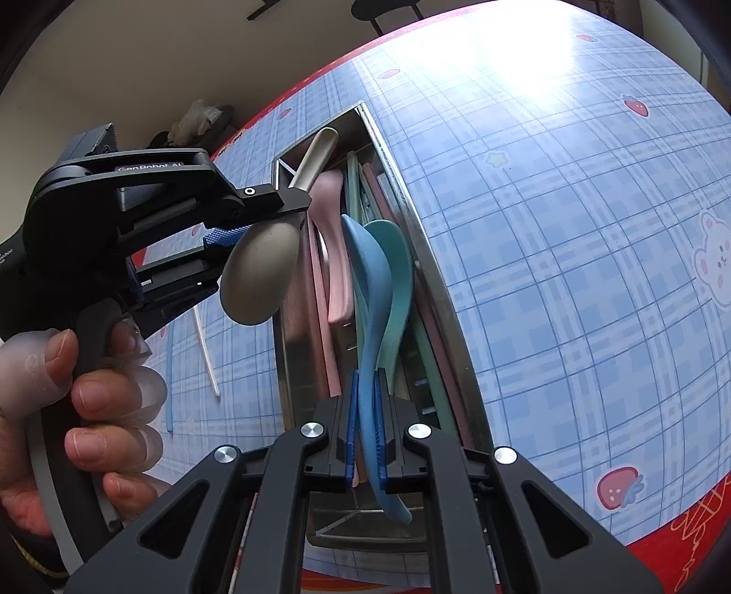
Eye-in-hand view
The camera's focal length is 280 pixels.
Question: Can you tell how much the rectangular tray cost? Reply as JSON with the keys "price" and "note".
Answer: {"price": null, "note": "I can't tell the price from the photo."}

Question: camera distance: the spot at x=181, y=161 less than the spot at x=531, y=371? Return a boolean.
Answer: True

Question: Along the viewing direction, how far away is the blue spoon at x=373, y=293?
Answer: Its depth is about 115 millimeters.

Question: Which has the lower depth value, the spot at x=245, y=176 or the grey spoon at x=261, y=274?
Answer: the grey spoon at x=261, y=274

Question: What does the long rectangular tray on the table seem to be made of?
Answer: It seems to be made of shiny metal.

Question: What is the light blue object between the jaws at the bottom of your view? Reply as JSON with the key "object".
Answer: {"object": "spoon"}

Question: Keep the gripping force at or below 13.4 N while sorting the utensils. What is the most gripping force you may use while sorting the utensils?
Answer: 13.4 N

